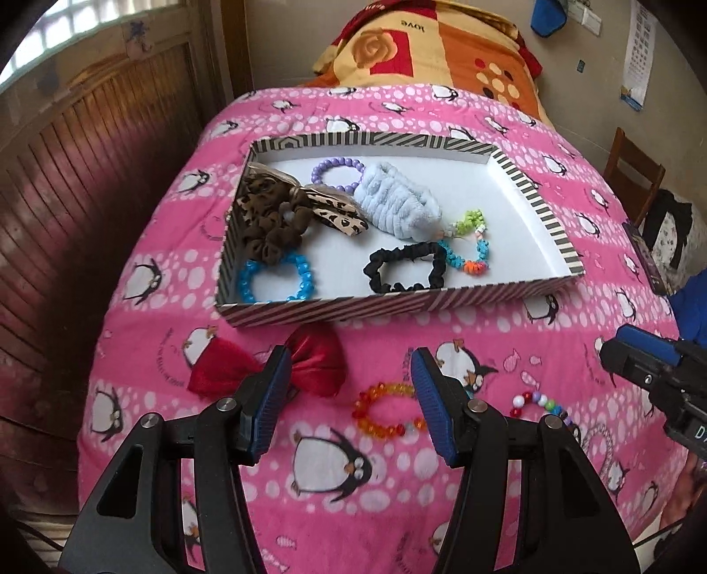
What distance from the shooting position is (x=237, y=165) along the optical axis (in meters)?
0.299

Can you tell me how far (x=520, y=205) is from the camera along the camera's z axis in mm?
283

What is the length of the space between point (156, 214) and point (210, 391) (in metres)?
0.229

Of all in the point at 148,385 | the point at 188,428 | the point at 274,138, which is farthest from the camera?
the point at 274,138

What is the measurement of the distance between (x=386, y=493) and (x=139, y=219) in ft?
1.713

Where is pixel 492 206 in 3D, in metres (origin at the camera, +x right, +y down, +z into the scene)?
(0.171, -0.099, 0.285)

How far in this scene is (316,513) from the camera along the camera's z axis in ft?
0.429

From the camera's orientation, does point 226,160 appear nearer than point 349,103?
Yes

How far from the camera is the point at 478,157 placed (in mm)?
326

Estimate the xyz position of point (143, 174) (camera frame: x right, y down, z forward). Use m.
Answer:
(-0.368, -0.206, 0.351)

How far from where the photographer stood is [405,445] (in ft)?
0.517

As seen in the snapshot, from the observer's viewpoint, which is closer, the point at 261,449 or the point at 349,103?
the point at 261,449

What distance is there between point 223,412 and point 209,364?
0.358 ft

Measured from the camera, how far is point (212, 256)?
22.8 cm

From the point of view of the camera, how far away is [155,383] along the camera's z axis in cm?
16.5

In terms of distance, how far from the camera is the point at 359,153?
0.315m

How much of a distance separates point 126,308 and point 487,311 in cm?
33.1

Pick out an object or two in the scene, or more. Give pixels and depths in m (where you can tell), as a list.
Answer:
- bed cover (442, 467)
- fluffy scrunchie (397, 203): 0.219 m
- shallow tray (397, 304): 0.188 m
- bead bracelet (274, 278)
- bow-shaped scrunchie (283, 216): 0.227 m
- bead ring (384, 410)
